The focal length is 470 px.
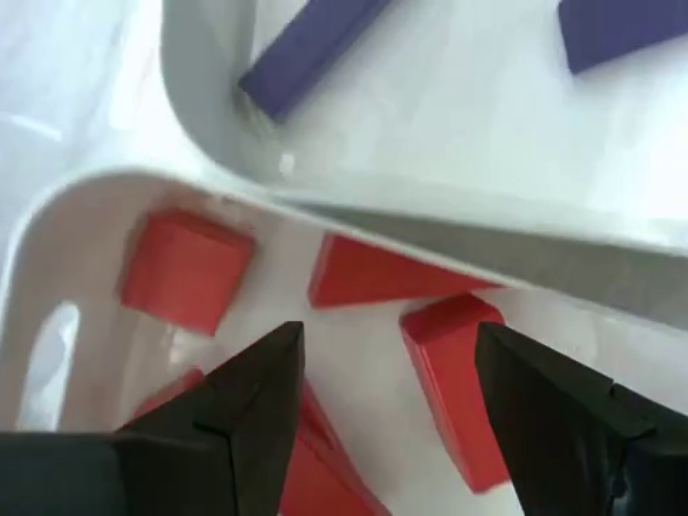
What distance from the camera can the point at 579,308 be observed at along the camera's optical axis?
18.0 centimetres

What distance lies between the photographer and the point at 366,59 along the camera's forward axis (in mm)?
158

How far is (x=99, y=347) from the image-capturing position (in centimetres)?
15.4

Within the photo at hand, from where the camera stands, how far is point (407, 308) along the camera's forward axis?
175 millimetres

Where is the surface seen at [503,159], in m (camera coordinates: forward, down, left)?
(0.169, -0.035, -0.058)

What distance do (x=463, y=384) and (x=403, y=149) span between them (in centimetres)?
8.3

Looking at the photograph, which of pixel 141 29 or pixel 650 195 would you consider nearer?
pixel 141 29

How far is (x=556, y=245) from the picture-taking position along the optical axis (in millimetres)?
171

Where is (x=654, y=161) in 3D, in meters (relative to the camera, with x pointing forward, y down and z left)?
(0.174, -0.036, -0.115)

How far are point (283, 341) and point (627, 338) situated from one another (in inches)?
6.20

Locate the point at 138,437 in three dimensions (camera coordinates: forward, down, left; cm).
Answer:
(3.9, 1.5, 1.8)

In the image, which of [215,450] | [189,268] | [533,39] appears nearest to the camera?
[215,450]

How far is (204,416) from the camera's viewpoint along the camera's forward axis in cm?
6.3

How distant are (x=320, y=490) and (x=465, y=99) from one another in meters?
0.143

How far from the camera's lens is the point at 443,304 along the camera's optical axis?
6.69 inches

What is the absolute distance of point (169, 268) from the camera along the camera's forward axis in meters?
0.141

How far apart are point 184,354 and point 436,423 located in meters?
0.102

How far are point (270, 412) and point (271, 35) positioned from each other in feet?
0.423

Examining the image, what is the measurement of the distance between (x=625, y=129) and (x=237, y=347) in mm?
164

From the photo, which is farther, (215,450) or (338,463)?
(338,463)

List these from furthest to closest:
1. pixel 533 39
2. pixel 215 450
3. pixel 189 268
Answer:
pixel 533 39
pixel 189 268
pixel 215 450

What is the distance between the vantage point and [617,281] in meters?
0.180

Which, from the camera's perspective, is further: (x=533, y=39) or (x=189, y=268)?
(x=533, y=39)
